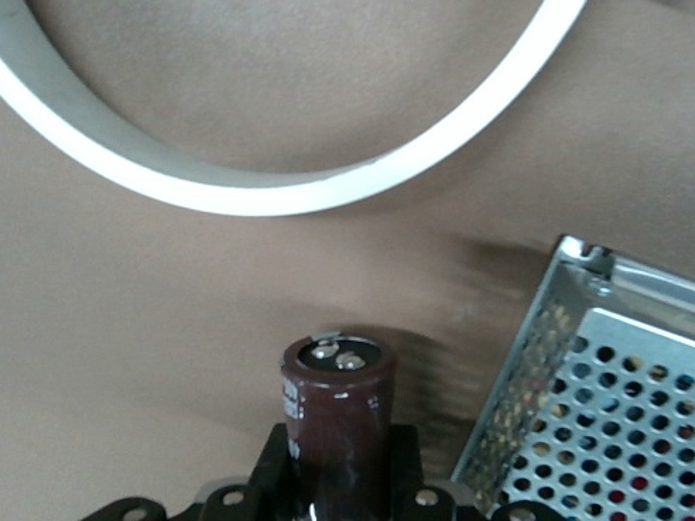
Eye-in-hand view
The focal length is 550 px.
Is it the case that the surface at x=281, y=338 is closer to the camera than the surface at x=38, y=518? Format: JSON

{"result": true}

